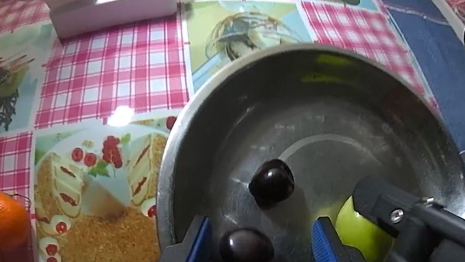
Prompt: Which direction, left or right, must x grow across the image so that the power strip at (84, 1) gets a smaller x than the dark plum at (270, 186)?
(A) right
(B) left
Response: (A)

Prompt: If the power strip tows the dark plum behind it, which way is the pair heading in the image, left or right?
(A) left
(B) right
Response: (A)

